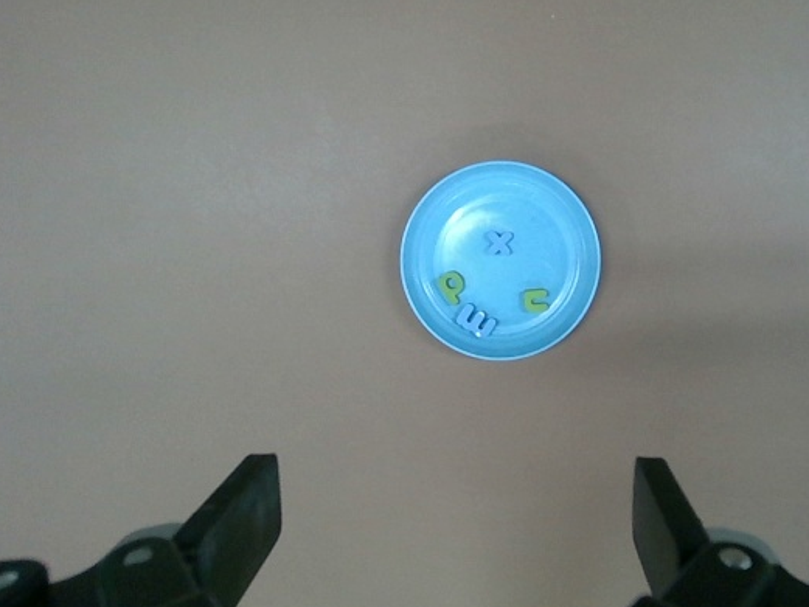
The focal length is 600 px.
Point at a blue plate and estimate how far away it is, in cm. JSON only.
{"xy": [500, 241], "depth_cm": 61.9}
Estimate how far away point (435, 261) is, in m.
0.619
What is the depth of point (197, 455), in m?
0.640
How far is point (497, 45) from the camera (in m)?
0.607
